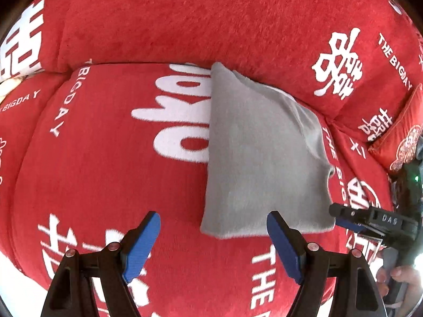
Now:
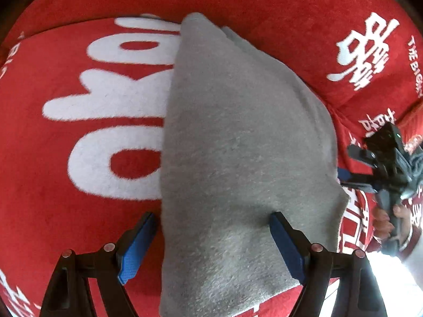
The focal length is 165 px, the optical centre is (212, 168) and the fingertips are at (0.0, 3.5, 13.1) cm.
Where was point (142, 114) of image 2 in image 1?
[197, 121]
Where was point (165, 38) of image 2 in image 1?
[203, 80]
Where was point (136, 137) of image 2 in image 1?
[194, 132]
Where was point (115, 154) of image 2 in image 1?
[183, 138]
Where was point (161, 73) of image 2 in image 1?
[204, 100]
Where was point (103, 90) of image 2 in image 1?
[172, 107]
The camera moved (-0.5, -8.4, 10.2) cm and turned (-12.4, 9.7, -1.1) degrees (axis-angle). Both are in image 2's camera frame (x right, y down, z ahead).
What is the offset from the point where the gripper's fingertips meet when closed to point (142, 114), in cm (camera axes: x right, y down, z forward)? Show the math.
Same point in image 1: (197, 121)
Lens distortion: noticeable, but triangulation still works here
Without the rotation = (197, 121) rotated by (12.4, -9.7, 1.1) degrees = (167, 76)
Disparity in y = 76 − 114 = -38 px
Pixels from centre = 76 − 168 = -92 px
Depth = (focal length × move down − pixels from centre × move ahead) ÷ disparity = (165 × (-8.4) − (-92) × 10.2) ÷ (-38) = (-1386 − (-938.4)) ÷ (-38) = -447.6 ÷ (-38) = 11.8 cm
Right of the camera ≈ -5.7 cm
Down from the camera ≈ -4.3 cm
Offset = (right, down, depth) − fingertips = (-5.7, -4.3, 11.8) − (0.0, 3.5, 13.1) = (-5.7, -7.8, -1.3) cm
If I closed now, would that point be between the fingertips? no
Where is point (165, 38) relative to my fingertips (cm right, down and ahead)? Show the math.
Same point in image 1: (203, 80)
Lens distortion: too large to triangulate
Estimated depth ≈ 14.5 cm
Right of the camera ≈ -5.6 cm
Down from the camera ≈ -15.4 cm
Offset = (right, down, depth) − fingertips = (-5.6, -15.4, 14.5) − (0.0, 3.5, 13.1) = (-5.6, -18.9, 1.4) cm
If I closed now, would that point be between the fingertips? no
